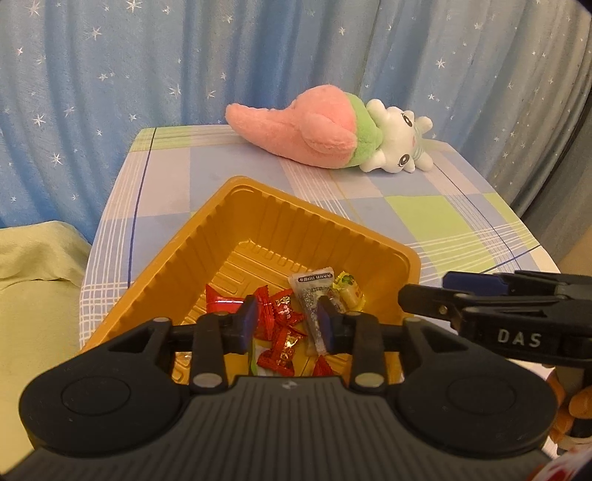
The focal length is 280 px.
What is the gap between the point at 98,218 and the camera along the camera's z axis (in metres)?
0.65

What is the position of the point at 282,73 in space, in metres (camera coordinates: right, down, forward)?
(-0.016, -0.381, 0.573)

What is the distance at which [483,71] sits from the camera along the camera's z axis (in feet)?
2.00

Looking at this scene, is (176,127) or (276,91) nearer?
(176,127)

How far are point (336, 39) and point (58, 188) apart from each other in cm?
73.9

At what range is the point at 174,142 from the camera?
1.474 feet

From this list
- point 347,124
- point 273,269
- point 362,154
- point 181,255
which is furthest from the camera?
point 362,154

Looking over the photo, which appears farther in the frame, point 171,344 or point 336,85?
point 336,85

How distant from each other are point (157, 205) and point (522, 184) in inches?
58.81

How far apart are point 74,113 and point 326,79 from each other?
0.56 meters

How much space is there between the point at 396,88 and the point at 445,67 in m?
0.16

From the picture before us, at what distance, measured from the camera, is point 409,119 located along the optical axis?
0.44 m

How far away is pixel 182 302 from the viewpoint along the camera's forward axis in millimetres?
233

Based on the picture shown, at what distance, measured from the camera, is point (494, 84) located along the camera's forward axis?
644 mm

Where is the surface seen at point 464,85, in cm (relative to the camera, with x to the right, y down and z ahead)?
(55.6, -47.3, 65.1)

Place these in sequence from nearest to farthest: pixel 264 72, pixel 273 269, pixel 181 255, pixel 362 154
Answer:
1. pixel 181 255
2. pixel 273 269
3. pixel 362 154
4. pixel 264 72

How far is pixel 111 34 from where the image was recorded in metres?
0.34

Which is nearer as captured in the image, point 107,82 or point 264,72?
point 107,82

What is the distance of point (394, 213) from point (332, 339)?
1.138 feet

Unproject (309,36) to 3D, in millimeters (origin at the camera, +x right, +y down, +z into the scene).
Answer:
(45, -432, 490)

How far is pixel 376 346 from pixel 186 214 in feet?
1.00

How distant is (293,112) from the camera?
0.39 meters

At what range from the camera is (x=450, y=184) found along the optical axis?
0.50 meters
